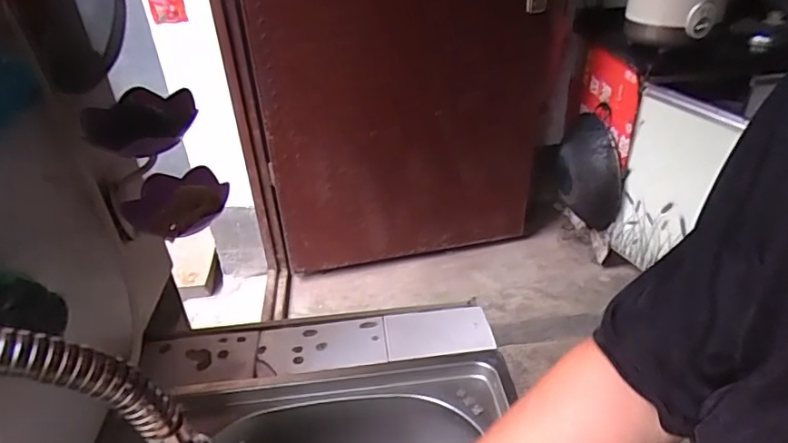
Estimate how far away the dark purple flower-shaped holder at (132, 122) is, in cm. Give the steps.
Edges: (80, 118), (195, 118)
Actual size ≈ 11.6 cm
Apparent size = 195 - 80 = 115 px
Focal length ≈ 520 px
Distance from the camera = focal length × actual size / apparent size = 520 × 11.6 / 115 = 52.5 cm
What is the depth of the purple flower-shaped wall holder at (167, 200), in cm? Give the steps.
Edges: (120, 211), (229, 192)
Actual size ≈ 12.4 cm
Apparent size = √((229 - 120)² + (211 - 192)²) = 111 px
Distance from the camera = focal length × actual size / apparent size = 520 × 12.4 / 111 = 58.1 cm
